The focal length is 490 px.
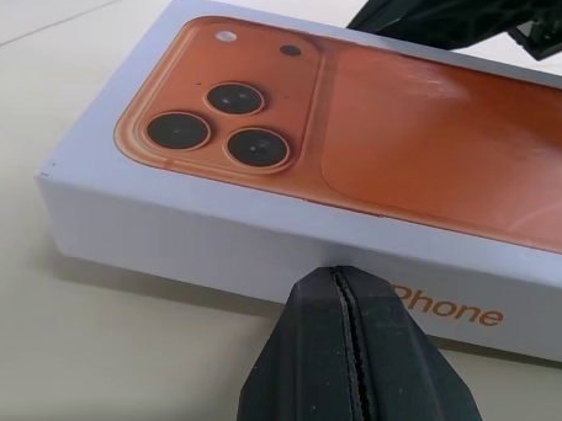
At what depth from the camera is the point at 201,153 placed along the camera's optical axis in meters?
0.106

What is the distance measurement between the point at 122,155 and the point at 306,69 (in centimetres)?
6.3

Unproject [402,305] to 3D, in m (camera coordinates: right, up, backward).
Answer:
(0.019, -0.015, -0.074)

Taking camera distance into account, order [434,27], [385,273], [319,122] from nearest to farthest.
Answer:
[385,273]
[319,122]
[434,27]

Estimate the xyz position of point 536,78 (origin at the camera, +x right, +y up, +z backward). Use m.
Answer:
(0.081, 0.042, -0.154)

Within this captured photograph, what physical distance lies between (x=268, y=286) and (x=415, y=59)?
0.300ft

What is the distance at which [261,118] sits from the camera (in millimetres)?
120

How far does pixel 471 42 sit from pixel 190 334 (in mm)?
138

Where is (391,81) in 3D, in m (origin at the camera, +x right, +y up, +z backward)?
(0.032, 0.037, -0.143)

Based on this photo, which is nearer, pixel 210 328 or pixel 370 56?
pixel 210 328

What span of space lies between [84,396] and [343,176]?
72mm

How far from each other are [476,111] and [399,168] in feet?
0.138

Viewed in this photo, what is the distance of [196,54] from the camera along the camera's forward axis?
0.458 ft

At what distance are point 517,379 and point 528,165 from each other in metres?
0.052

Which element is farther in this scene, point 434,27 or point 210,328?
point 434,27

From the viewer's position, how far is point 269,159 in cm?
10.8

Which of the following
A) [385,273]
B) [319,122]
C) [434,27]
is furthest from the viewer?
[434,27]

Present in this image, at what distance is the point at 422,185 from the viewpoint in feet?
0.350

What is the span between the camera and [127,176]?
0.098 metres

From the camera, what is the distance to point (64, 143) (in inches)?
4.07

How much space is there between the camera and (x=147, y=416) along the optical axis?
0.097 metres

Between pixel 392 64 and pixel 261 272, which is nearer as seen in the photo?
pixel 261 272

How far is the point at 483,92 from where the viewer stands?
5.68 inches
